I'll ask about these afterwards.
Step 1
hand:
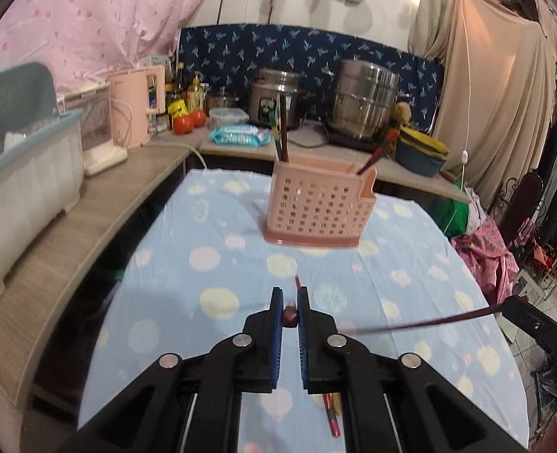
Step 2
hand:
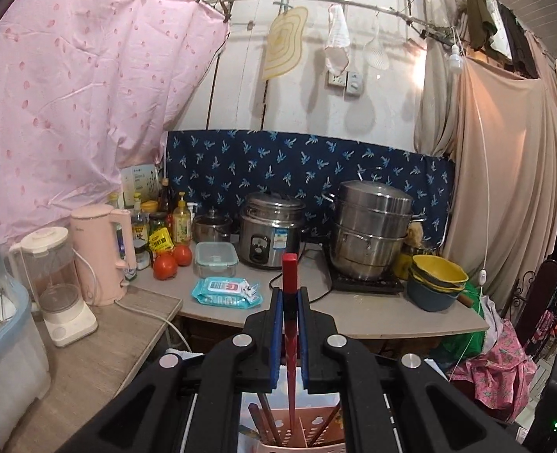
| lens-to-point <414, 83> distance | 98.5 cm |
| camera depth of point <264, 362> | 7.2 cm |
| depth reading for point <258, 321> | 9.6 cm |
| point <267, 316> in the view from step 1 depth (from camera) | 9.6 cm |
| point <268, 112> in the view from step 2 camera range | 108.8 cm |
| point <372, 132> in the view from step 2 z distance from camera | 108.3 cm |
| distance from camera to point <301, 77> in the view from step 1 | 90.1 cm |
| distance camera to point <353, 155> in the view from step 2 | 100.6 cm |
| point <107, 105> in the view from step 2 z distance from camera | 59.1 cm |
